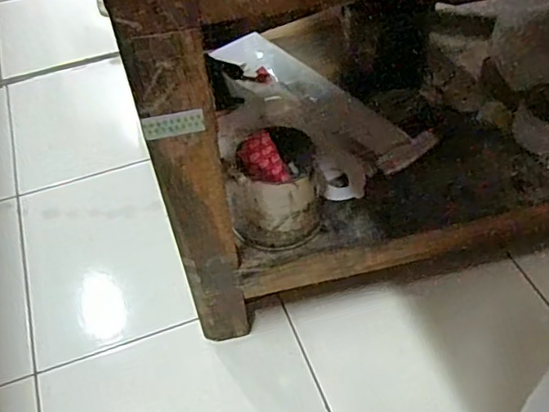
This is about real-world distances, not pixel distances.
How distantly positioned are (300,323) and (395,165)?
0.219 metres

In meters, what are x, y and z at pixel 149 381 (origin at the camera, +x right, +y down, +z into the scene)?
(-0.143, 0.201, 0.656)

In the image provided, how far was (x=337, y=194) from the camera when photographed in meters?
0.635

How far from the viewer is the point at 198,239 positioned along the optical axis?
533 mm

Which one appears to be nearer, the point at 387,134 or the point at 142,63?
the point at 142,63

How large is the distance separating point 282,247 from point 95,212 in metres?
0.363

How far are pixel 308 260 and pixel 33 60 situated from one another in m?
0.846

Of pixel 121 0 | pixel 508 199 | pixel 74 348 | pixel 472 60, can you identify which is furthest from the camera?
pixel 472 60

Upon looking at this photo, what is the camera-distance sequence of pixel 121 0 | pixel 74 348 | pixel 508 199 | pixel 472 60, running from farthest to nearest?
pixel 472 60 → pixel 74 348 → pixel 508 199 → pixel 121 0

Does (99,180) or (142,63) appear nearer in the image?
(142,63)

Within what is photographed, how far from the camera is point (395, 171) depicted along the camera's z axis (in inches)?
25.73

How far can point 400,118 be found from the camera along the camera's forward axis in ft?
2.334

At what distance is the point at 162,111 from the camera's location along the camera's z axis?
0.410 metres

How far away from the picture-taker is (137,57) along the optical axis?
0.375 m

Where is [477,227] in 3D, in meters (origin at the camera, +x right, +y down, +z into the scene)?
(0.228, 0.024, 0.640)

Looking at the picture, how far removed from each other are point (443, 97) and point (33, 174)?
63.5 centimetres

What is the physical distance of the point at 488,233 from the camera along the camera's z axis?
0.639m

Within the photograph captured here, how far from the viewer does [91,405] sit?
63.9cm

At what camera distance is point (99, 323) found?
770 mm

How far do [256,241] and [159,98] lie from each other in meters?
0.227

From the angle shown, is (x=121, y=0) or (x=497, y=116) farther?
(x=497, y=116)

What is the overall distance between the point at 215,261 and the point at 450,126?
338 millimetres

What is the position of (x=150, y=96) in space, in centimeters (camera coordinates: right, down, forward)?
(-8.7, -7.7, 40.0)
